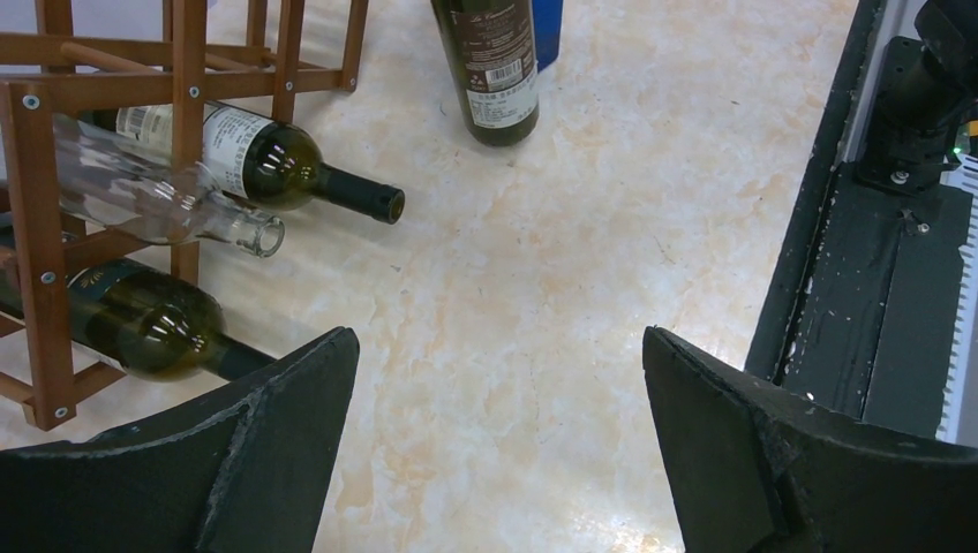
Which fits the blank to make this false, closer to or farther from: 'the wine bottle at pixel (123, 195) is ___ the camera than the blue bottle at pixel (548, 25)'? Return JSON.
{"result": "farther from"}
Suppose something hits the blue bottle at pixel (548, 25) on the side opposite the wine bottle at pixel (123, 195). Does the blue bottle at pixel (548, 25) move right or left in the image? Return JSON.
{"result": "left"}
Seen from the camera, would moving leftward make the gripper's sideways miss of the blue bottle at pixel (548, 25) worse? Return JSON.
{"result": "yes"}
